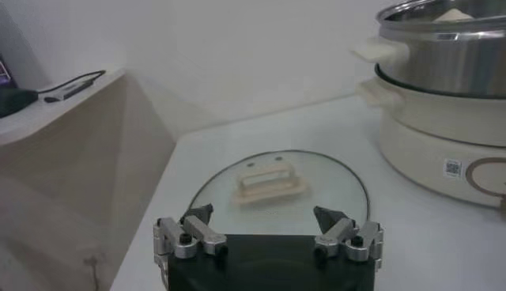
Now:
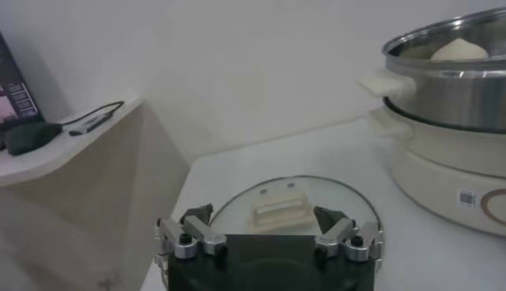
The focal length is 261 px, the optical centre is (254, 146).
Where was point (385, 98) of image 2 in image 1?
[376, 67]
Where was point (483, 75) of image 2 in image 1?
[479, 37]
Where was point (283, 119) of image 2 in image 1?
[272, 95]
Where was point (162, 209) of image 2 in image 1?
[147, 183]
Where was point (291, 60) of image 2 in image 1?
[282, 32]
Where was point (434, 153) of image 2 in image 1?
[423, 122]
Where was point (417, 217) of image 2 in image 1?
[402, 189]
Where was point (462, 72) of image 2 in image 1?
[457, 34]
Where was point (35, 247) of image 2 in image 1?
[15, 225]
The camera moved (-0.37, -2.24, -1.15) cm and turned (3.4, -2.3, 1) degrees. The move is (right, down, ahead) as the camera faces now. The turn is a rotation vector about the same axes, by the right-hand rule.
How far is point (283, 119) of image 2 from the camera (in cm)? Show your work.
In image 1: (272, 95)
Lens distortion: small
Corrected for the turn = (272, 95) rotated by (-3.4, 2.3, -1) degrees = (282, 110)
Disparity in y = 110 − 119 = -9 px, too small to triangulate
Estimated depth ≈ 68.1 cm
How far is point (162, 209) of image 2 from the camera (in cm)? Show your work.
In image 1: (147, 183)
Lens distortion: small
Corrected for the turn = (147, 183) rotated by (-3.4, 2.3, -1) degrees = (159, 200)
Disparity in y = 200 − 209 = -9 px, too small to triangulate
Estimated depth ≈ 81.8 cm
